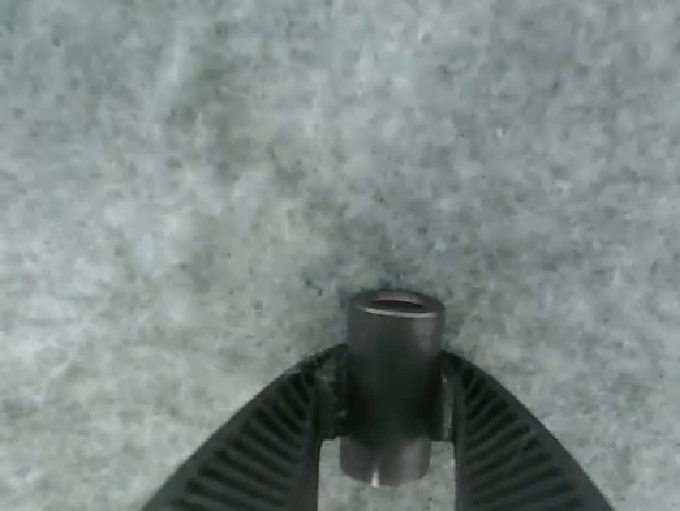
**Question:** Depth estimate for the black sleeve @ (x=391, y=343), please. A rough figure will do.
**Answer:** 11cm

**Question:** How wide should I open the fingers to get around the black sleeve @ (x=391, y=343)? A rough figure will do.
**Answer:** 2cm

